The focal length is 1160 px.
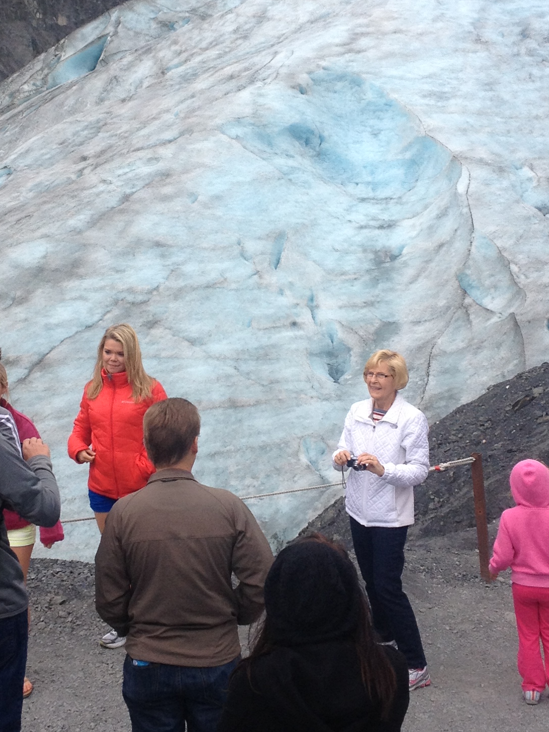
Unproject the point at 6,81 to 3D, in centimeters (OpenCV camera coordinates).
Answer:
(-372, -396, 1586)

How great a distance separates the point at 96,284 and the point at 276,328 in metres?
1.33

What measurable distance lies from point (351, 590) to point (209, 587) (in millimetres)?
776

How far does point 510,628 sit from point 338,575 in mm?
3561

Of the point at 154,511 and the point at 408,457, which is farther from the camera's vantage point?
the point at 408,457

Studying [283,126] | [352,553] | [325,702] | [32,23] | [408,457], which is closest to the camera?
[325,702]

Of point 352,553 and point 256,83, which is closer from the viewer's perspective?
point 352,553

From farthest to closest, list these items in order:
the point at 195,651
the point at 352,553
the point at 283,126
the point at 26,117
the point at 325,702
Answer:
the point at 26,117 > the point at 283,126 > the point at 352,553 > the point at 195,651 > the point at 325,702

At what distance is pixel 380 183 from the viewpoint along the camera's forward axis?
9.32 metres

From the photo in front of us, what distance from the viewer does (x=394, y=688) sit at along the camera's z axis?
2.34 meters

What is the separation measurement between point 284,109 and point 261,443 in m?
3.35

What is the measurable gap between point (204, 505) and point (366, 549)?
187 centimetres

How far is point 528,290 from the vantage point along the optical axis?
27.9ft

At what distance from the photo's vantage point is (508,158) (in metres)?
9.25

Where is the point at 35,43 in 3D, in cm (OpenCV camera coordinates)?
(-460, -621, 2195)

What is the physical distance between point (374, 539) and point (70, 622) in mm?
1852

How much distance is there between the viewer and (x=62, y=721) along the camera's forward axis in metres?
4.73

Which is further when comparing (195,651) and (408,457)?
(408,457)

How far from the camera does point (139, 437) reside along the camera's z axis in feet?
16.6

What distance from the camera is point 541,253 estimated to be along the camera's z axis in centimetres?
868

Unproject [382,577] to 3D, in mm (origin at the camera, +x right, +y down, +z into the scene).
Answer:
(428, 845, 4745)

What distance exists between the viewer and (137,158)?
9.18m

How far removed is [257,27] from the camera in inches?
463
